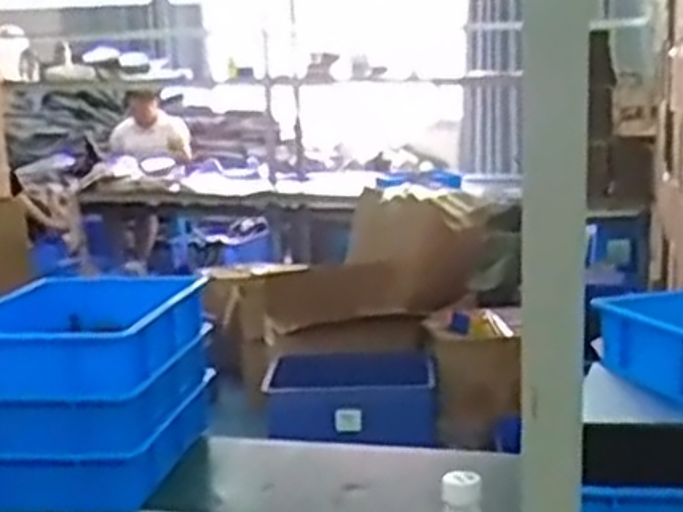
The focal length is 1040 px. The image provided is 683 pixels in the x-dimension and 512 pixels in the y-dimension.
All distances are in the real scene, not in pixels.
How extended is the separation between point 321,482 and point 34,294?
0.494 meters

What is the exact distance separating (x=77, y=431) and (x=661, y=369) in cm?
76.9

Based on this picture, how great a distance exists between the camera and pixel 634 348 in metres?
1.309

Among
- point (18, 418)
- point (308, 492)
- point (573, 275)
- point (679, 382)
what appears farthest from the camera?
point (308, 492)

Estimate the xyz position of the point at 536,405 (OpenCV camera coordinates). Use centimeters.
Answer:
(16.2, 12.5, 84.5)

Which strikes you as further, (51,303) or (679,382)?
(51,303)

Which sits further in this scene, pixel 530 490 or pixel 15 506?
pixel 15 506

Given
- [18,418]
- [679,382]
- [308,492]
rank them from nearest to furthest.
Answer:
1. [679,382]
2. [18,418]
3. [308,492]

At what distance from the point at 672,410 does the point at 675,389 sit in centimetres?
4.6

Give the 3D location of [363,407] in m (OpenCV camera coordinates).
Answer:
(0.062, 0.433, 2.947)

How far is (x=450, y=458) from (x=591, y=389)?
23.8cm

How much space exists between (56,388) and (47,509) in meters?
0.170

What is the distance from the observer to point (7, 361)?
1.385 meters

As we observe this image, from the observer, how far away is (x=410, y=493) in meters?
1.482

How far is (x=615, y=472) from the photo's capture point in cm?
115.2

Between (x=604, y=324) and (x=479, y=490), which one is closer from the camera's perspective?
(x=479, y=490)

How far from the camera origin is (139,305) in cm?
160.0

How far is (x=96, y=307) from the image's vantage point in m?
1.577

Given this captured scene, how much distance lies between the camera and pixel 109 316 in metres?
1.617

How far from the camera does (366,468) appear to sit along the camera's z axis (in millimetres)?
1532

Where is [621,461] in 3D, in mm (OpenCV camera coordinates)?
(319, 235, 1147)

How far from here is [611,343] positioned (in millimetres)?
1346

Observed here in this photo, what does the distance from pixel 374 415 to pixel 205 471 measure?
137.1cm
